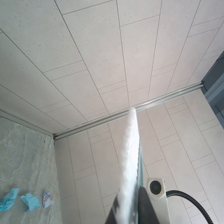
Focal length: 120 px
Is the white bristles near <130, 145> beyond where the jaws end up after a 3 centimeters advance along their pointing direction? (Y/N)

N

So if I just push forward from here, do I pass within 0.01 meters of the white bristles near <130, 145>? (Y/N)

N

